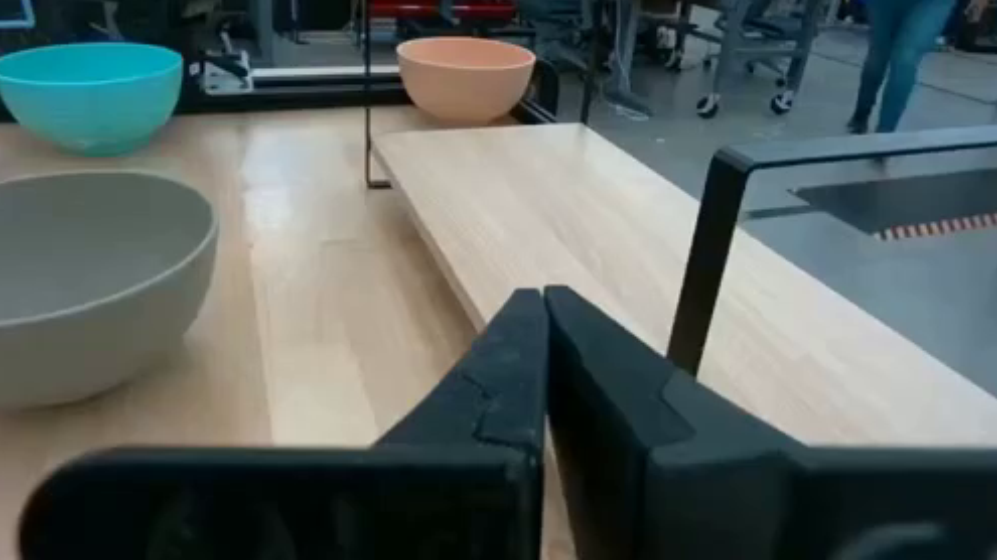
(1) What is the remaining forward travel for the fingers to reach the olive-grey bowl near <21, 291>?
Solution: 204 millimetres
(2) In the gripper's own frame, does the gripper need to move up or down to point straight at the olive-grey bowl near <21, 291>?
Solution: down
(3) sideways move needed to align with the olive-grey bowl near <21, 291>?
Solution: 248 millimetres to the left
